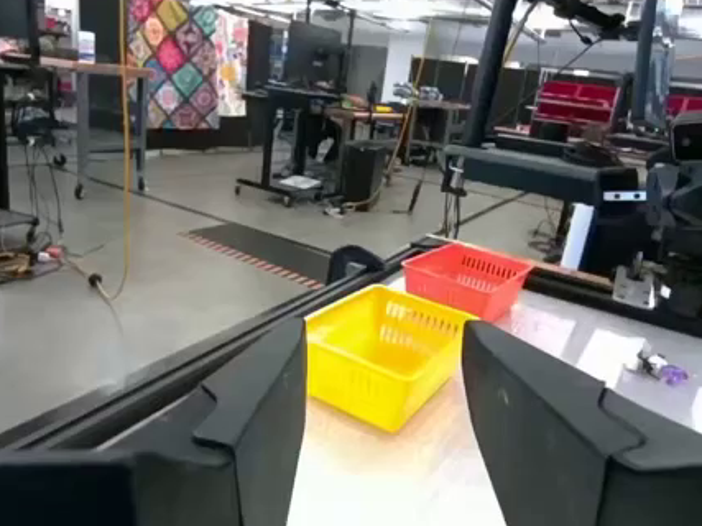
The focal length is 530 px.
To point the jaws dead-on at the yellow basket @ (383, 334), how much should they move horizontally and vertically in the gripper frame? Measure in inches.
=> 1 to the right and 8 down
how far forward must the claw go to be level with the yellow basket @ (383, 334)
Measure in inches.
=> 15
